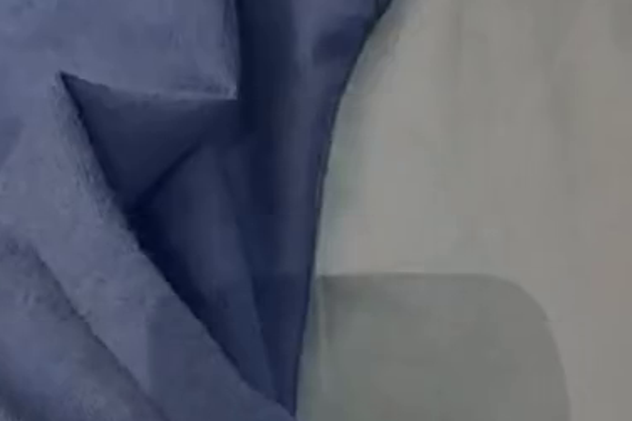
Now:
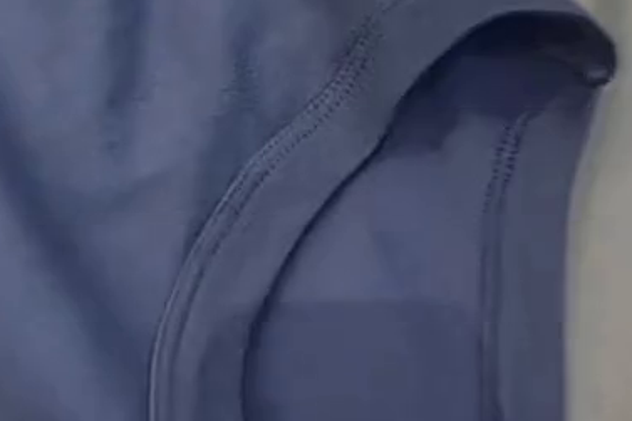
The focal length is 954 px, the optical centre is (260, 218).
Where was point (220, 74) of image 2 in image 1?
out of view
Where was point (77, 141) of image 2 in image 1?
out of view
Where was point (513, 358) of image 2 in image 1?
out of view
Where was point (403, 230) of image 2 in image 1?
out of view
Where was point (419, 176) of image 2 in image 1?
out of view
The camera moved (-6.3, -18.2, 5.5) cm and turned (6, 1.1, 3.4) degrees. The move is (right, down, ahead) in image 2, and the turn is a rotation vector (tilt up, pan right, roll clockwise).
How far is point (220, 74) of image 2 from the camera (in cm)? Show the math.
Same point in image 1: out of view, so can't triangulate
Depth by eye ≈ 21.0 cm
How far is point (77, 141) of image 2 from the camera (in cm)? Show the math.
Same point in image 1: out of view, so can't triangulate
Depth by eye ≈ 20.6 cm
